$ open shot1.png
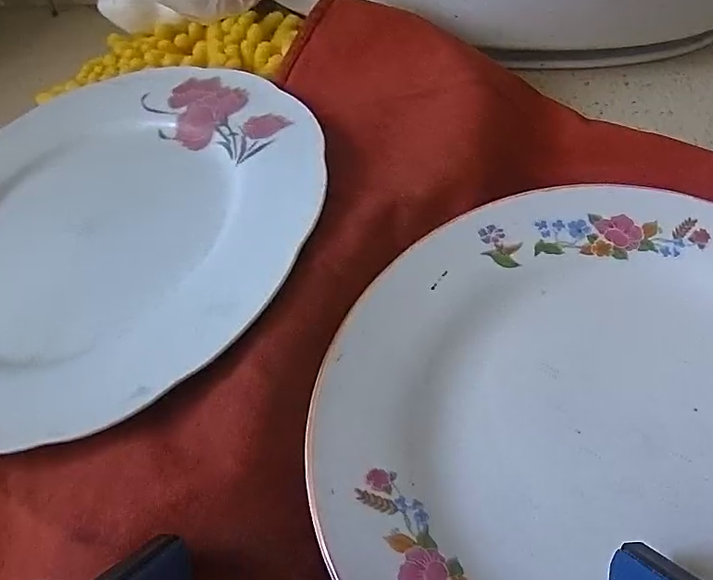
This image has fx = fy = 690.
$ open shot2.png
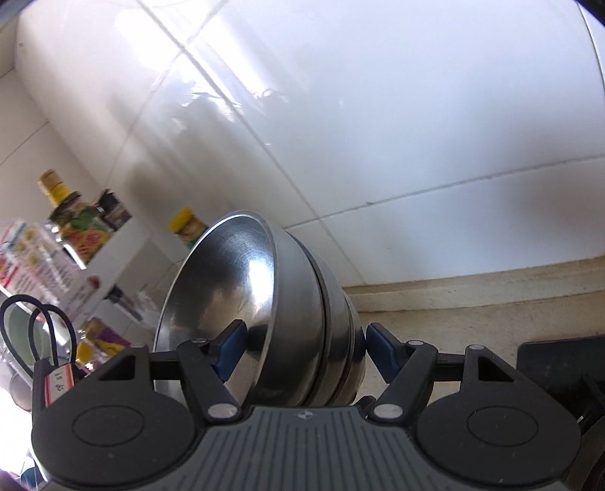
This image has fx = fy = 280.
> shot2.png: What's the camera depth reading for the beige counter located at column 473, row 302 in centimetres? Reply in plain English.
Seen from the camera, the beige counter located at column 473, row 302 lies at a depth of 30.7 cm.
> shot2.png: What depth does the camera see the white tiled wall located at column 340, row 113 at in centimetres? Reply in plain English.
Seen from the camera, the white tiled wall located at column 340, row 113 lies at a depth of 22.2 cm.
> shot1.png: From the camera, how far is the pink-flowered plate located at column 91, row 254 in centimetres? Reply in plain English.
The pink-flowered plate located at column 91, row 254 lies at roughly 22.6 cm from the camera.
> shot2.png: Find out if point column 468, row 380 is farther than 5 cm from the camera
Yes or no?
yes
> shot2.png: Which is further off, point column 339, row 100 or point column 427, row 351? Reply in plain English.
Between point column 339, row 100 and point column 427, row 351, the greater distance from the camera belongs to point column 339, row 100.
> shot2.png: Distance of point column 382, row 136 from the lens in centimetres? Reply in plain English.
The camera's distance to point column 382, row 136 comes out to 22.3 cm.
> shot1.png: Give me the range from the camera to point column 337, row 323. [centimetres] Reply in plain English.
Measured from the camera, point column 337, row 323 is 19.0 cm away.
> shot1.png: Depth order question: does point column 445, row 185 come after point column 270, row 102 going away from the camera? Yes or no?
no
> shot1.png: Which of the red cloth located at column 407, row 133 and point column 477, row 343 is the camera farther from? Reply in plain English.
Given the red cloth located at column 407, row 133 and point column 477, row 343, the farther one from the lens is the red cloth located at column 407, row 133.
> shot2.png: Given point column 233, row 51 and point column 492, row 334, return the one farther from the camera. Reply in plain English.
Of the two, point column 233, row 51 and point column 492, row 334, the farther is point column 492, row 334.
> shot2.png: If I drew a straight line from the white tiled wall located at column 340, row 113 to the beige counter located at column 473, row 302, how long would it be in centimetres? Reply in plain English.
Straight-line distance, the white tiled wall located at column 340, row 113 to the beige counter located at column 473, row 302: 26.9 cm.
